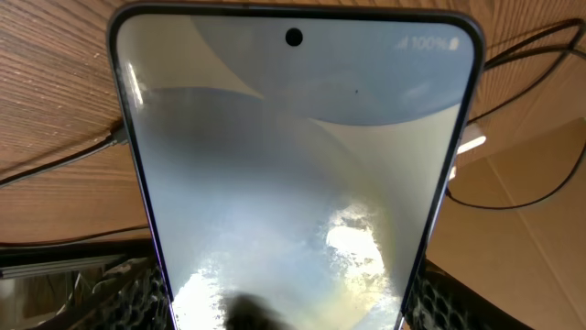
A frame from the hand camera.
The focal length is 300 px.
depth at point 366,101 (metres): 0.063
point 19,38 range from camera (metres): 0.119
point 535,71 distance from viewpoint (metres): 0.330
point 320,261-point 473,50 closer to camera: point 473,50
dist point 19,38 to point 246,170 (metres): 0.121
point 535,71 to point 324,278 straight line (metres): 0.382
distance between point 366,101 and point 473,50 (metres): 0.022
sensor-to-point 246,170 distance (metres): 0.072
